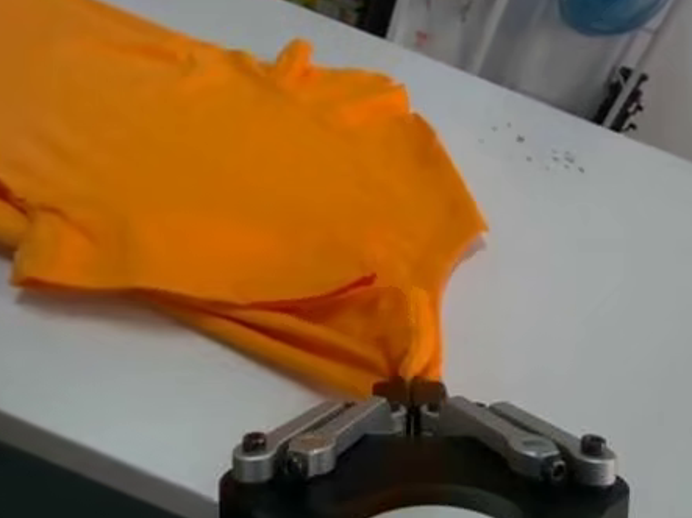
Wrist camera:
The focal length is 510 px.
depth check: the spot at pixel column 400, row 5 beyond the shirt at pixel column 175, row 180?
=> yes
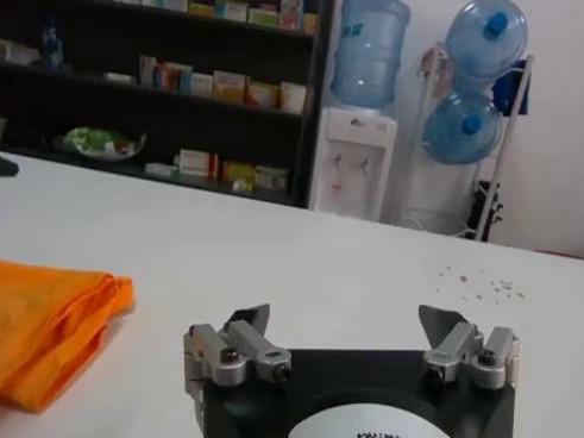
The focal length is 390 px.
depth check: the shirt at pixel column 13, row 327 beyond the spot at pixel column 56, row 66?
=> no
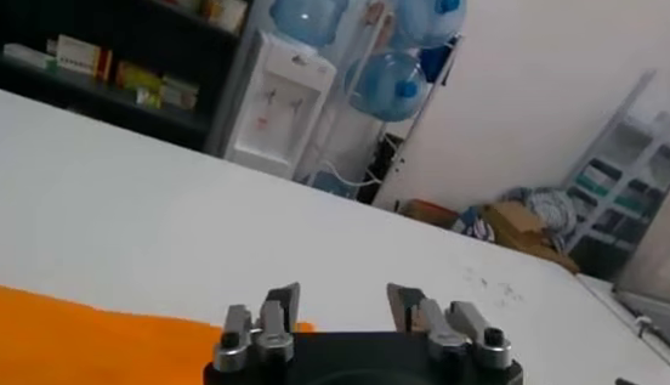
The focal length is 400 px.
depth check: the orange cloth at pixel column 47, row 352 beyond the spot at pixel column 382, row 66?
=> no
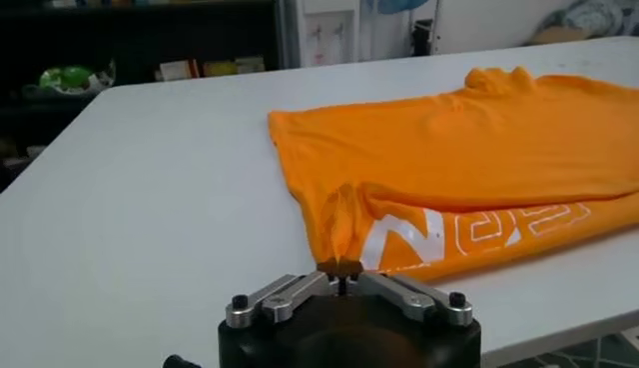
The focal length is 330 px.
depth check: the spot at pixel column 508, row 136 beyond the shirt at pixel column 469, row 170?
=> yes
